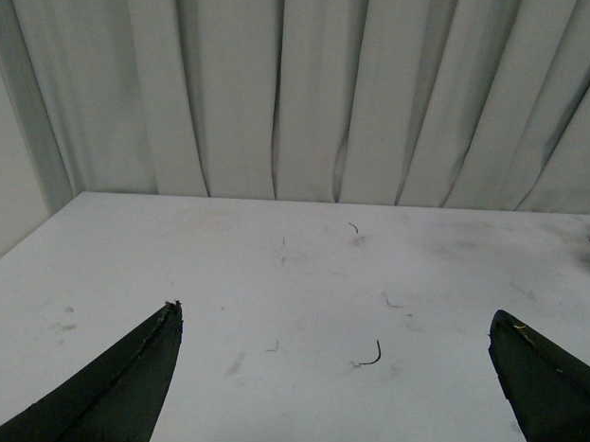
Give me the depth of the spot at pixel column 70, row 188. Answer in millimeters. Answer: 695 millimeters or so.
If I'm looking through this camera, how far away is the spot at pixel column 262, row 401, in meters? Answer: 0.359 meters, roughly.
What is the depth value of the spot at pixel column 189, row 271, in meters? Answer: About 0.532 meters from the camera.
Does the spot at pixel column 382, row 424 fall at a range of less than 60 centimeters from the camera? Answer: Yes.
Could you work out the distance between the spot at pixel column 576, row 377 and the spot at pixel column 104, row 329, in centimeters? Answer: approx 46.0 centimeters
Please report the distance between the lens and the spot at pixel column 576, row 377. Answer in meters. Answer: It's 0.073 meters away.
